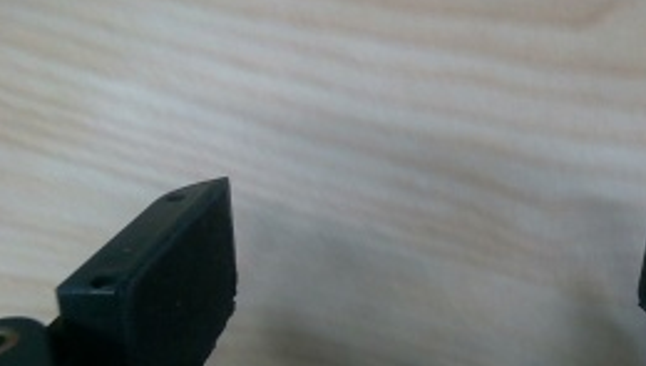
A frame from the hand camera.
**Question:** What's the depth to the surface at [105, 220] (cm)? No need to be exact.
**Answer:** Approximately 14 centimetres.

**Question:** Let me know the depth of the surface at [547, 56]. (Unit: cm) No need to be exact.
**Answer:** Approximately 14 centimetres.

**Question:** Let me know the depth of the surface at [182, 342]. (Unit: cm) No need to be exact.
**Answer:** Approximately 8 centimetres.

